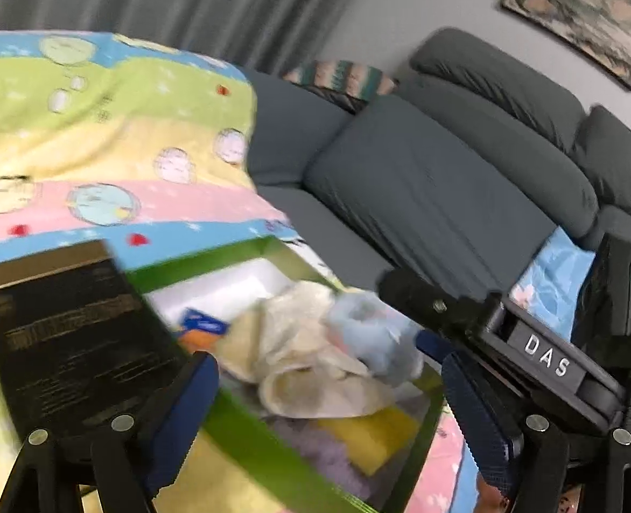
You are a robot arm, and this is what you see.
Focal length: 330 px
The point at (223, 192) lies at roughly 559 millimetres from the camera.
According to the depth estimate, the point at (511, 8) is 757 millimetres from the camera.
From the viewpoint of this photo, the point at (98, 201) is 368 millimetres away.
